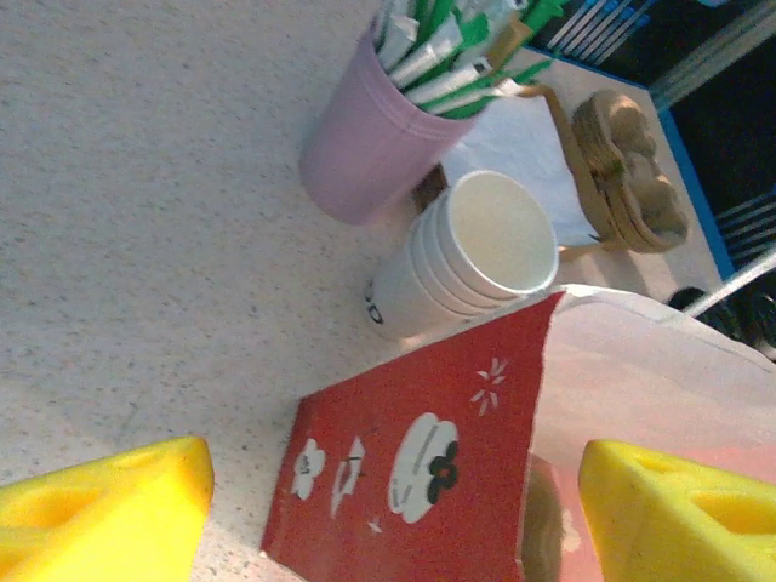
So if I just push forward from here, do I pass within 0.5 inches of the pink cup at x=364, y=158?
No.

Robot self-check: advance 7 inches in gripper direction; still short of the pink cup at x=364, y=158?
Yes.

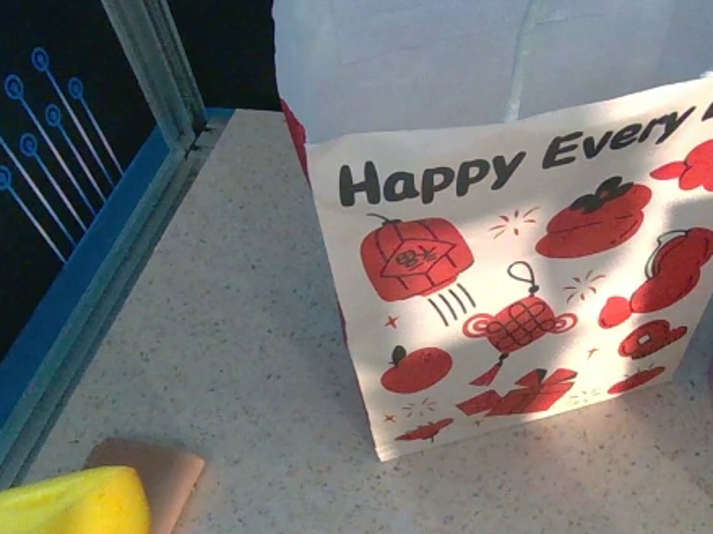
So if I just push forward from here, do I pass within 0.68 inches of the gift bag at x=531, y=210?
No.

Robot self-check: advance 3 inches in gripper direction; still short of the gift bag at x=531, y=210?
Yes.

